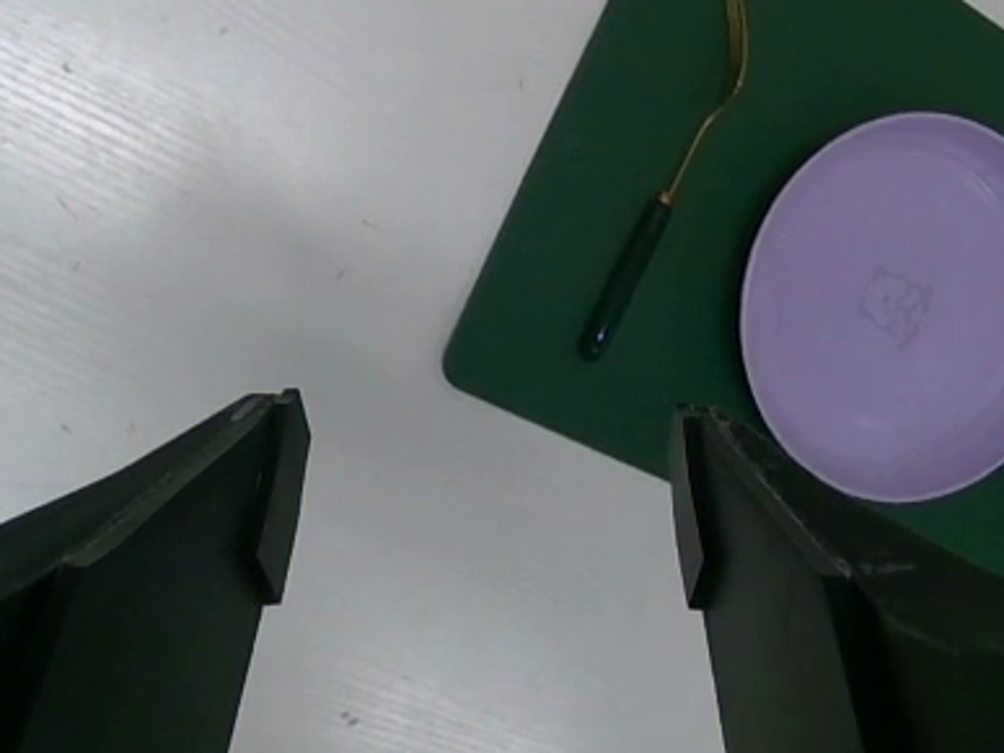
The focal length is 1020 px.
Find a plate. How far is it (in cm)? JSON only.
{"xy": [912, 293], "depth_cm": 53.7}
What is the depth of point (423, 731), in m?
0.494
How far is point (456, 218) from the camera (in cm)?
46.8
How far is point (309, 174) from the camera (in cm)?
44.6
